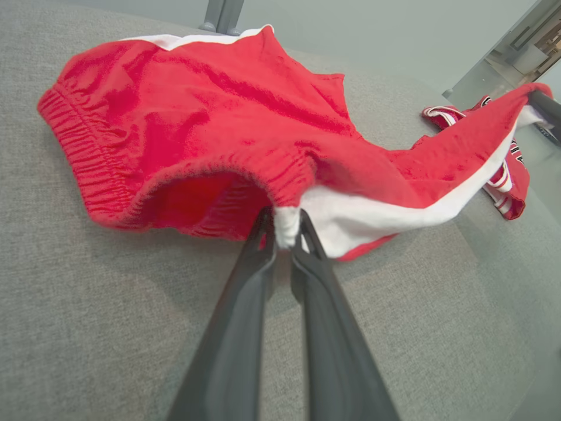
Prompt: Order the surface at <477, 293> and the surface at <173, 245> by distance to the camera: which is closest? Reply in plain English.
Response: That would be the surface at <173, 245>.

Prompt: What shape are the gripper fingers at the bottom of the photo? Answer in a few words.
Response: Long and narrow, tapering to the tips

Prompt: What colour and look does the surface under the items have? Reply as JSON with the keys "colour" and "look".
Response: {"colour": "grey", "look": "finely speckled"}

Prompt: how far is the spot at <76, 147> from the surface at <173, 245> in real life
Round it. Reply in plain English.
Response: They're about 3 inches apart.

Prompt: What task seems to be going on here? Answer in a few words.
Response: Handling or folding clothes

